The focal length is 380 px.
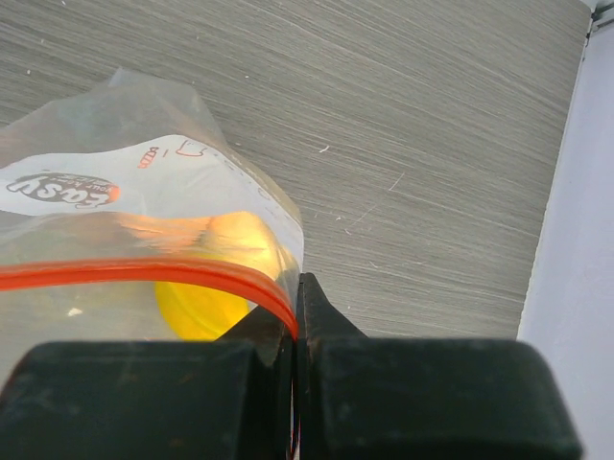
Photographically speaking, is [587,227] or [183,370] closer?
[183,370]

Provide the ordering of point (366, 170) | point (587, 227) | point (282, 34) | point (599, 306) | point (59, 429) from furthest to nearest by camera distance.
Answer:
point (587, 227) > point (599, 306) > point (366, 170) > point (282, 34) > point (59, 429)

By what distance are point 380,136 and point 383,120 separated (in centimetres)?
1.8

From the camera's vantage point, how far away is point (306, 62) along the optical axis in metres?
0.37

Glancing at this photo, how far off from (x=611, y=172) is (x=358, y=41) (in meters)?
0.38

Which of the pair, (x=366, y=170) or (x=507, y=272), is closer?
(x=366, y=170)

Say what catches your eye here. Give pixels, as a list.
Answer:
- zipper [145,273]

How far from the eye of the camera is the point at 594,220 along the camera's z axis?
495mm

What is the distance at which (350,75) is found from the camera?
0.39 meters

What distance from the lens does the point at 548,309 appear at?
1.685 feet

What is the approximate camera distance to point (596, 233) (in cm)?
48.9

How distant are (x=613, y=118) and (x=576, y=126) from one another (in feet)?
0.14

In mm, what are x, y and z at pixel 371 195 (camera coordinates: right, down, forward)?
(76, -43, 409)

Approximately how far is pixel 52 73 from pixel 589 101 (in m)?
0.64

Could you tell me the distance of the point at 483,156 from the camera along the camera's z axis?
0.46 m

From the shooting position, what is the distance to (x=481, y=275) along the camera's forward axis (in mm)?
470

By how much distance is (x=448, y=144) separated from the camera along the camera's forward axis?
0.44 m

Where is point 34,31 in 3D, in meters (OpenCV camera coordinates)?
(-0.212, -0.161, 0.296)
